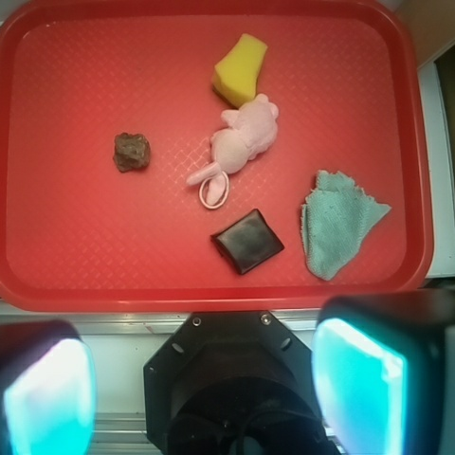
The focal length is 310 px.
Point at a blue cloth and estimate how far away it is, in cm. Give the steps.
Location: (337, 224)
Edge pixels: (306, 257), (358, 186)
Size in pixels = sqrt((358 - 306)^2 + (257 - 186)^2) = 88 px
True size ≈ 7.4 cm
Depth = focal length * true size / size in pixels = 310 * 7.4 / 88 = 26.1 cm
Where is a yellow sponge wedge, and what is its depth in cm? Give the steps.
Location: (239, 68)
Edge pixels: (221, 96), (265, 46)
Size in pixels = sqrt((265 - 221)^2 + (96 - 46)^2) = 67 px
True size ≈ 5.8 cm
Depth = focal length * true size / size in pixels = 310 * 5.8 / 67 = 26.8 cm
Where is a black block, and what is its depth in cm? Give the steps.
Location: (246, 242)
Edge pixels: (226, 257), (270, 228)
Size in pixels = sqrt((270 - 226)^2 + (257 - 228)^2) = 53 px
True size ≈ 4.5 cm
Depth = focal length * true size / size in pixels = 310 * 4.5 / 53 = 26.3 cm
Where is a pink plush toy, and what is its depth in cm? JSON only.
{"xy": [239, 144], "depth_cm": 25.7}
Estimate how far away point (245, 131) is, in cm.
25.5
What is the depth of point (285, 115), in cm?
29.2
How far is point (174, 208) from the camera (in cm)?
28.6
